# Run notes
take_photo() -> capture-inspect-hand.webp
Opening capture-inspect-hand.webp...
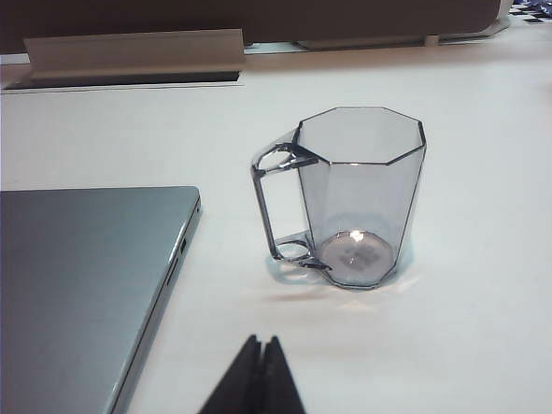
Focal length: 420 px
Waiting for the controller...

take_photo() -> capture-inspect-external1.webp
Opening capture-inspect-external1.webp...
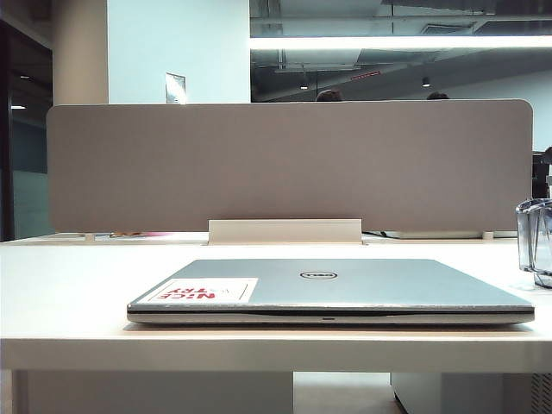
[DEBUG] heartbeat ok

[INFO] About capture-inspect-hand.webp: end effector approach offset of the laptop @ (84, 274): 5.9 in.
